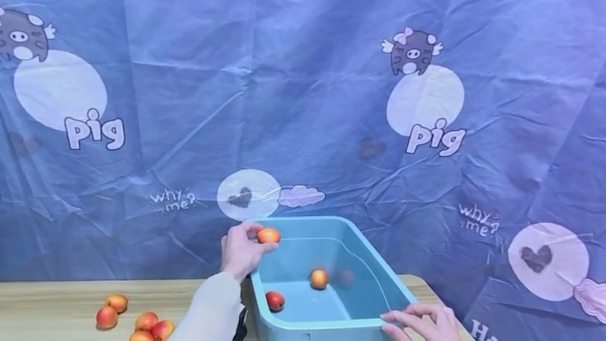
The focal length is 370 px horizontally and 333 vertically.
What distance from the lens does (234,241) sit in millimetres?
559

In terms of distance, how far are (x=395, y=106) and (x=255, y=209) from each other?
33.2 cm

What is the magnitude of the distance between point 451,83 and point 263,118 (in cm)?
32.7

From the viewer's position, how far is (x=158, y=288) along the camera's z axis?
0.722 m

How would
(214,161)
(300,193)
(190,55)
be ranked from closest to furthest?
(190,55) → (214,161) → (300,193)

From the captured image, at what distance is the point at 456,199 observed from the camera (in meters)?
0.779

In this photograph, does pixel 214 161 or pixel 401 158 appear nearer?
pixel 214 161

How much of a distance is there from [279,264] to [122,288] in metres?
0.329

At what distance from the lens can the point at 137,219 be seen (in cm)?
67.9

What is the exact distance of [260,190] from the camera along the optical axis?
0.719 m

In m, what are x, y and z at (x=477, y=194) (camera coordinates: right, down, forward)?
(0.317, 0.053, 0.747)

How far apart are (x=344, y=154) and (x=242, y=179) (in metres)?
0.197

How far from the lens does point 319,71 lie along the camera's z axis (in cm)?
64.3

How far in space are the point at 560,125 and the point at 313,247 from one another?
0.454 m

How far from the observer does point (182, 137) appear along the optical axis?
2.047ft

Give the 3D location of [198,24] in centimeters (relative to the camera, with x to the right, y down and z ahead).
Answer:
(-16.0, -24.8, 56.6)

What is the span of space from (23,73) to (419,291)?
881mm

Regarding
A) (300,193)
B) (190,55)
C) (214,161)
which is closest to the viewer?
(190,55)

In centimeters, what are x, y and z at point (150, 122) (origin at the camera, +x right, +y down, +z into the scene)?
(-25.6, -9.1, 59.9)

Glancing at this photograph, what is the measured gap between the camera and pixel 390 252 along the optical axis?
863 millimetres

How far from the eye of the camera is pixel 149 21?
0.538 m

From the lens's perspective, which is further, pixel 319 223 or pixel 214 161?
pixel 319 223
